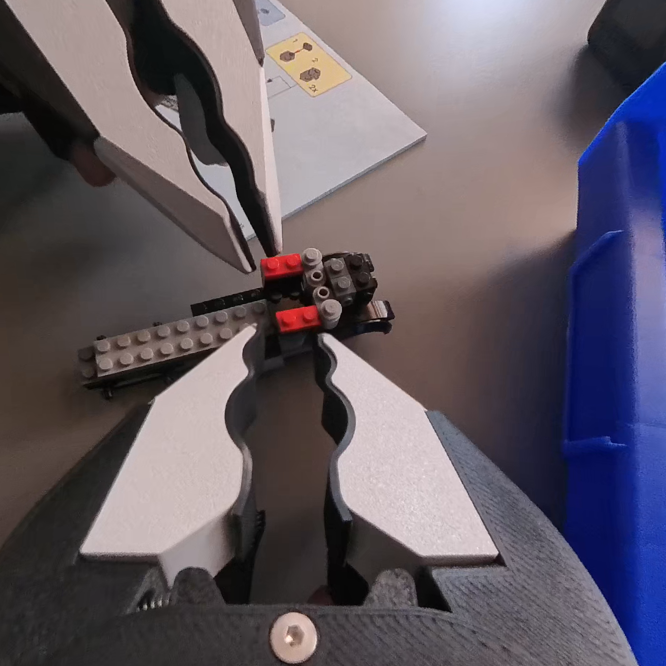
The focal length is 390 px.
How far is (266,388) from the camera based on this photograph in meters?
0.165

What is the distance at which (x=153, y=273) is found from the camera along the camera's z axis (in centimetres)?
18.4

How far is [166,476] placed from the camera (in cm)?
7.1

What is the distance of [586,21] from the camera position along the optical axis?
0.293 meters

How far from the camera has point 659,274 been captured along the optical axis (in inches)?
5.59

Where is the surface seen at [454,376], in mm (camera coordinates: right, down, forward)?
(51, 21, 175)

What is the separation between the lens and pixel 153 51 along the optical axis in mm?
148

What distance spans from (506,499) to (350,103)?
0.235 m

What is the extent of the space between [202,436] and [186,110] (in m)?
0.149

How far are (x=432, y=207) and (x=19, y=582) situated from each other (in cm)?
21.6

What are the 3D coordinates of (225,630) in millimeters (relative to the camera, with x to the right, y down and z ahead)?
(-14, 39, 46)

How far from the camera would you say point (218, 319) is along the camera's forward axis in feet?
0.516

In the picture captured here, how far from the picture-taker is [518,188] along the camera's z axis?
22.6 cm

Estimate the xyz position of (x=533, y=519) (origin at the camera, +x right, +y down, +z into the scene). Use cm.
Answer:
(3.6, 3.4, 7.2)

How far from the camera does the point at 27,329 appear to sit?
165mm

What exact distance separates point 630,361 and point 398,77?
0.213 metres
